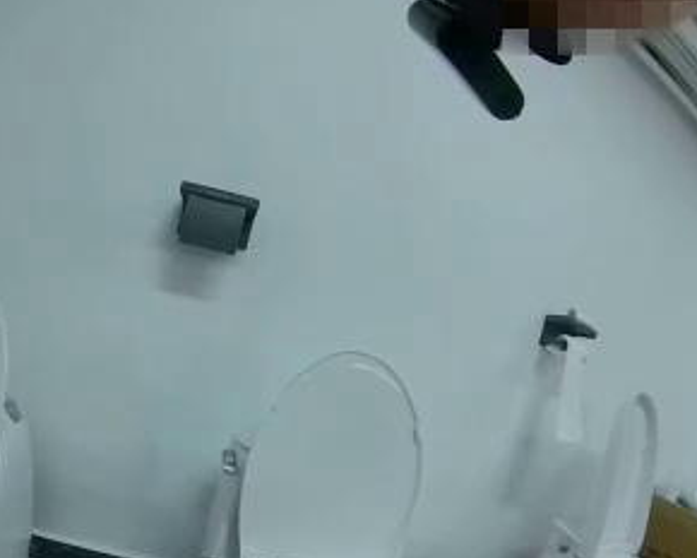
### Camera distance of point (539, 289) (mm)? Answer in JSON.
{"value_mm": 1210}

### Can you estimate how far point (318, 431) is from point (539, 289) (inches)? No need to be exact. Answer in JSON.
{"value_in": 36}

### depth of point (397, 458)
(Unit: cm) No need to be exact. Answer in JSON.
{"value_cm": 66}

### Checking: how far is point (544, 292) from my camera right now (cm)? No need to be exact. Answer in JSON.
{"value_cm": 122}

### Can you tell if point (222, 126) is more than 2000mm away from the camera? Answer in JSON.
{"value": false}

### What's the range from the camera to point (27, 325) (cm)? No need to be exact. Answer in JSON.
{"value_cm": 66}

